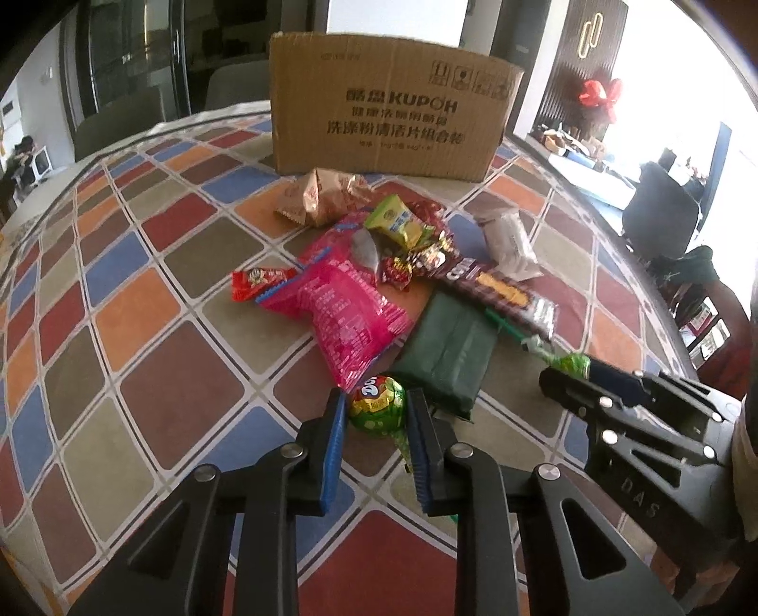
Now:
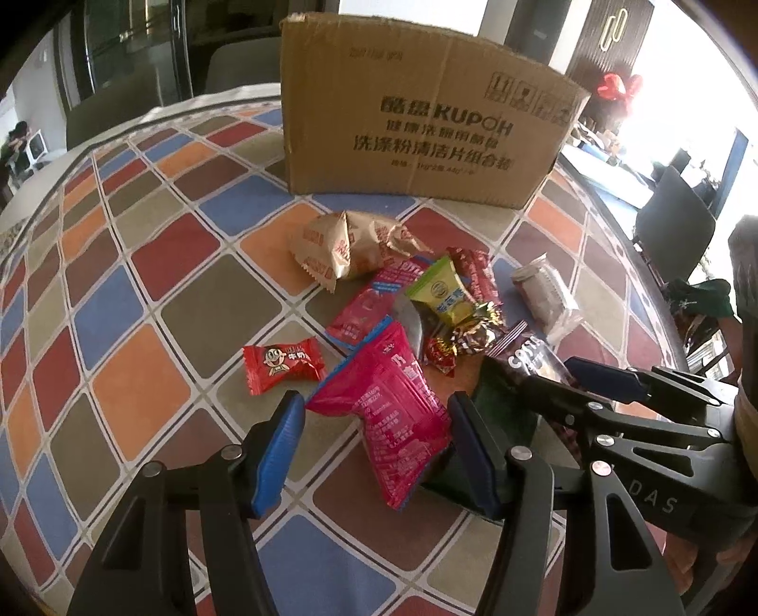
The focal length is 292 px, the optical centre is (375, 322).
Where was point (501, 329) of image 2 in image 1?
[453, 256]
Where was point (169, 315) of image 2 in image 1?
[170, 260]
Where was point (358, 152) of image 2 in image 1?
[331, 135]
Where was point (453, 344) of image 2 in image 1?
[408, 263]
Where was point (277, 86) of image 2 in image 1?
[270, 102]
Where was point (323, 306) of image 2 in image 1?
[298, 246]
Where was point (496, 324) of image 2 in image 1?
[448, 250]
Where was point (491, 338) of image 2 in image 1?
[442, 260]
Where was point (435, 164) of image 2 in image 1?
[395, 142]
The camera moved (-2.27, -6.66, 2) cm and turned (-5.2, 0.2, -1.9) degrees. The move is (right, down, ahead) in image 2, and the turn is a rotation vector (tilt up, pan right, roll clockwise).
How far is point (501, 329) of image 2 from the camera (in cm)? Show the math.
In image 1: (453, 256)
Lens distortion: too large to triangulate
Depth by eye ≈ 16.5 cm
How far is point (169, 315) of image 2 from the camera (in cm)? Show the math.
In image 1: (170, 260)
Lens distortion: too large to triangulate
Depth by eye ≈ 15.8 cm
